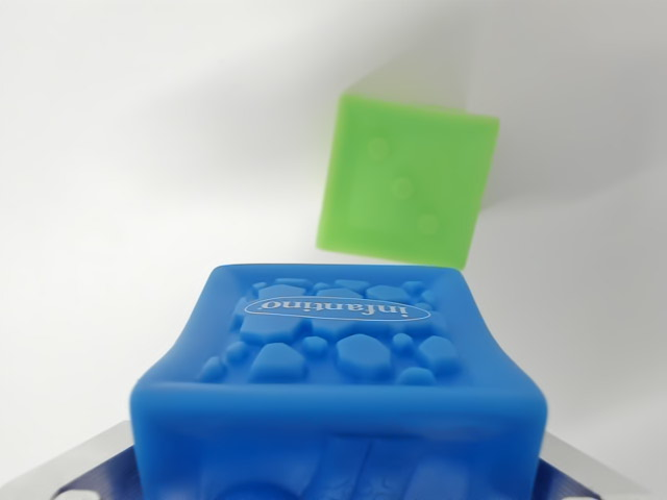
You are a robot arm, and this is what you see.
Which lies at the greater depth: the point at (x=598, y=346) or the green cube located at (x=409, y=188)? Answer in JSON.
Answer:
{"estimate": "point at (x=598, y=346)"}
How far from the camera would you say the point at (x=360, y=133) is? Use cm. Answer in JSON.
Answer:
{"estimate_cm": 17.5}
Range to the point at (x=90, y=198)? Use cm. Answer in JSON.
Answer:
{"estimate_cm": 23.8}
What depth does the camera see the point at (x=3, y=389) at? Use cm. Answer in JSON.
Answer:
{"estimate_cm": 26.5}
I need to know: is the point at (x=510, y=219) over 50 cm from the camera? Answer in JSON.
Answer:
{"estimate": false}
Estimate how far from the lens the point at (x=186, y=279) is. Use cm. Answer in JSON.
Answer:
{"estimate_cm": 24.8}
